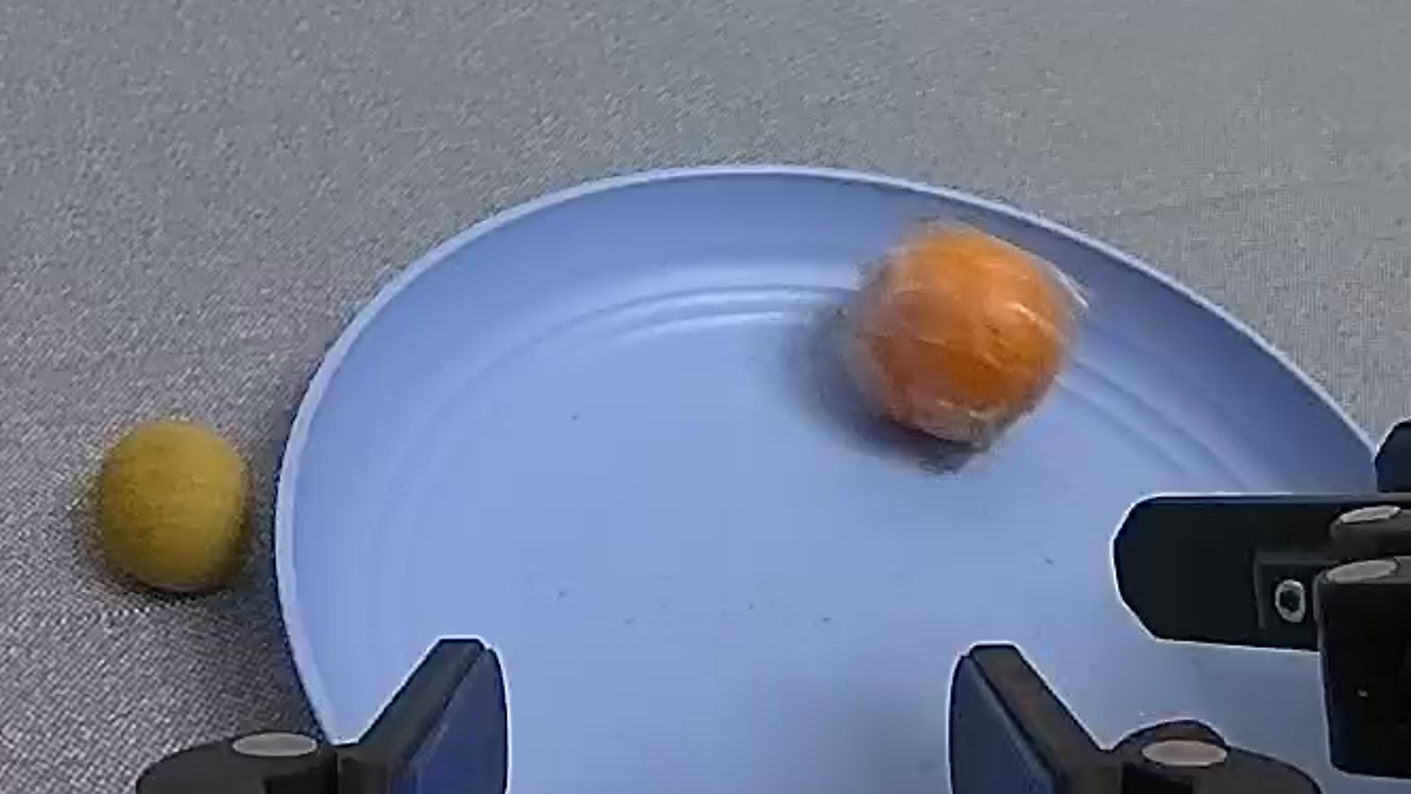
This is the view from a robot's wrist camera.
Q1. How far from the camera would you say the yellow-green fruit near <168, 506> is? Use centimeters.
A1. 23.2

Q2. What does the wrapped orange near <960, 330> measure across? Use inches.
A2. 1.6

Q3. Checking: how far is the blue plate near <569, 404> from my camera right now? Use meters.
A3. 0.285

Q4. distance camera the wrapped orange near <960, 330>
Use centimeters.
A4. 28.5

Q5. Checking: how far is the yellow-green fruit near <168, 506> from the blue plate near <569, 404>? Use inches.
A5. 3.1

